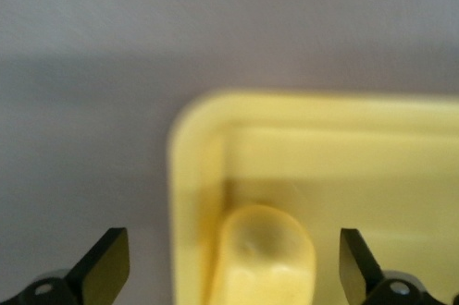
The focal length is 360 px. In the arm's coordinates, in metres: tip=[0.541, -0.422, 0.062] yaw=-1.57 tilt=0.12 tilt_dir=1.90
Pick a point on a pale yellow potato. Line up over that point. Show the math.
Pale yellow potato: at (261, 269)
Spot straight below the gripper: (253, 199)
Gap right in the picture ≈ 0.009 m
Gap up in the picture ≈ -0.027 m
Picture right, in the arm's axes = (cos(yaw), sin(yaw)) = (cos(-1.57), sin(-1.57)) = (0.001, -1.000)
Picture up, in the arm's axes = (-sin(yaw), cos(yaw)) = (1.000, 0.001)
Move = gap right × picture right + gap up × picture up = 0.009 × (0.001, -1.000) + (-0.027) × (1.000, 0.001) = (-0.027, -0.009) m
Target = tip + move = (0.541, -0.422) + (-0.027, -0.009) = (0.514, -0.431) m
Distance to move = √((-0.027)² + (-0.009)²) = 0.028 m
Lined up to begin with (within 0.02 m)? 0.028 ≥ 0.02, so no
